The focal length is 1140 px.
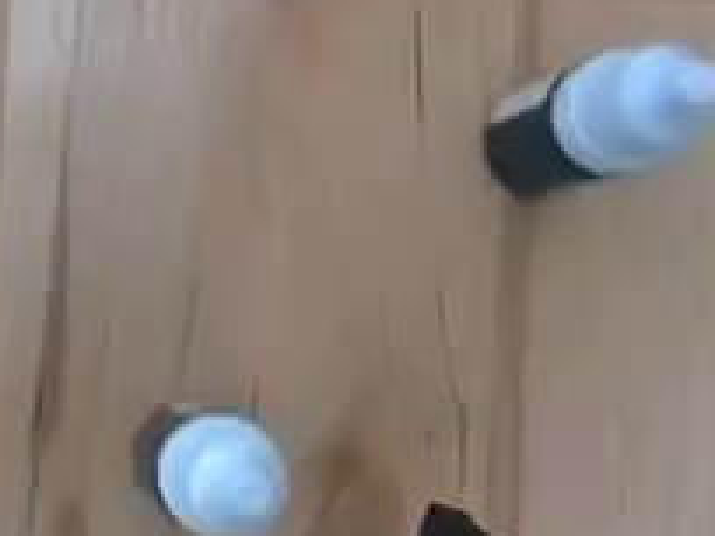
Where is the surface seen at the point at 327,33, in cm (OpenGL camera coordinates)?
(-0.6, 4.1, -20.7)

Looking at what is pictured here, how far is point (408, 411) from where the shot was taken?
0.207 meters

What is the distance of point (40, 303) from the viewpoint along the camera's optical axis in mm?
187

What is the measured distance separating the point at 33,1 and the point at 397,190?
7.2 cm

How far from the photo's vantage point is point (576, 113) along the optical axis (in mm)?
185

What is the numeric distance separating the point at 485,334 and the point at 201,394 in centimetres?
5.3

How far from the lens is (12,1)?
7.48 inches

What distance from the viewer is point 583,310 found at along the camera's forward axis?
0.219 m

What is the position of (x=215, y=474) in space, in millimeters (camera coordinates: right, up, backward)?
(-20, -29, -156)

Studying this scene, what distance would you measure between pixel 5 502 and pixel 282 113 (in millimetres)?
83

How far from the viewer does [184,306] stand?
0.195 meters

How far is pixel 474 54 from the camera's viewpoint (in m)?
0.216

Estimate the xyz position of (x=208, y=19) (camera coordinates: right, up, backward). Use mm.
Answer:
(-26, 43, -201)

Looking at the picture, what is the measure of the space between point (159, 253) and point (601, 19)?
0.092 metres

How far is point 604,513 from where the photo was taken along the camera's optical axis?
0.217 m

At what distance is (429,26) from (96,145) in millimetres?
64

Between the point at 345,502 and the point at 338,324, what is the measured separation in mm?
31

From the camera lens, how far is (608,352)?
0.720 feet
